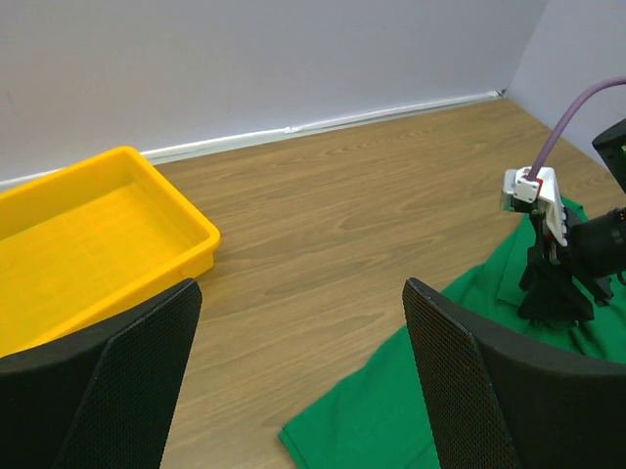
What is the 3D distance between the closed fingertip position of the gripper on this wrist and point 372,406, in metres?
0.308

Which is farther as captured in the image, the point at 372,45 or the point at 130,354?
the point at 372,45

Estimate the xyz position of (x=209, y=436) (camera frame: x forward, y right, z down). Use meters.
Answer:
(0.375, -0.105, 0.194)

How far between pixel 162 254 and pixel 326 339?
0.247m

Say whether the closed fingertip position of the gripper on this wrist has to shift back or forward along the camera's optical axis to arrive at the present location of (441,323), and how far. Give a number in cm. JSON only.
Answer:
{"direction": "back", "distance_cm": 4.3}

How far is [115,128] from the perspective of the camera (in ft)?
2.023

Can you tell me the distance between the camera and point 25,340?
423mm

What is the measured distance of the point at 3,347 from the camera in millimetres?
416

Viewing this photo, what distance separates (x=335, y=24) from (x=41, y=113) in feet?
1.568

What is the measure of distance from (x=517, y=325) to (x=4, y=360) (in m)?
0.521

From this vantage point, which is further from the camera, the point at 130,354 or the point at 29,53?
the point at 29,53

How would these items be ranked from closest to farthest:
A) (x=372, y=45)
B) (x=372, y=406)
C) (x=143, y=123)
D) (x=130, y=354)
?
1. (x=130, y=354)
2. (x=372, y=406)
3. (x=143, y=123)
4. (x=372, y=45)

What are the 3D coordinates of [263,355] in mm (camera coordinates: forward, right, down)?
(434, -60, 131)

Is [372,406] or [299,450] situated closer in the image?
[299,450]

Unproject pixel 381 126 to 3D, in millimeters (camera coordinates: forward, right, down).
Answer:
(764, 132, -227)

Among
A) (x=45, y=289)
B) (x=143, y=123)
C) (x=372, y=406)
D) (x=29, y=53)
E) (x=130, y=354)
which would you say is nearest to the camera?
(x=130, y=354)

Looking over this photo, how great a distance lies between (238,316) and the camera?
46.5cm

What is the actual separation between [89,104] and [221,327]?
0.406 meters

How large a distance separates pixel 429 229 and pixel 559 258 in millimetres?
236

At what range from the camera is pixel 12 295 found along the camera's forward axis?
0.457 m

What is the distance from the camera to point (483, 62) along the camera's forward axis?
83.6 centimetres

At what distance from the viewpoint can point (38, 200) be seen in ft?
1.680

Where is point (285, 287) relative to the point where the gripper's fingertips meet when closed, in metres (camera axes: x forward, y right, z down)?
(0.347, -0.034, 0.046)

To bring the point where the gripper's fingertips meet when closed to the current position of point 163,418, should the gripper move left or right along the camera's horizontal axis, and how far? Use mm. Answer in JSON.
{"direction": "left", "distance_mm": 41}

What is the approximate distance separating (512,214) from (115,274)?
59.8 centimetres

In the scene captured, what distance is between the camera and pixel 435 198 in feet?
2.074

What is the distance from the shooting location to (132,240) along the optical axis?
1.722 feet
